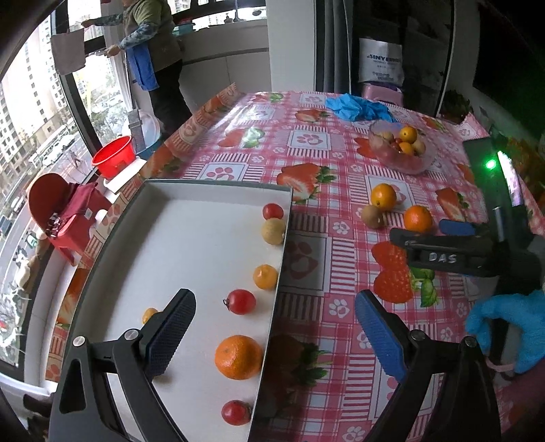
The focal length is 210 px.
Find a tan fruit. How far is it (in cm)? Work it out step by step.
Pixel: (273, 229)
Opposite edges: (271, 244), (275, 218)
Size in the image = sqrt((275 - 271)^2 + (244 - 218)^2) = 26 px
Real size ≈ 2.6 cm
Distance = focal length * real size / size in the image = 210 * 2.6 / 26 = 21.0 cm
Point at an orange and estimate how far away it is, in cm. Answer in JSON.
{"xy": [239, 356], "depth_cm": 12.9}
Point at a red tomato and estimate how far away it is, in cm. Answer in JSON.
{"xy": [241, 301], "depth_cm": 16.7}
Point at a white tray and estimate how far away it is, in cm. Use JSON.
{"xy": [193, 235], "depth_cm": 23.1}
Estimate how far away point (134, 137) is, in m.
1.214
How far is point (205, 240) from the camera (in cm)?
22.6
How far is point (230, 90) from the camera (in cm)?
49.5
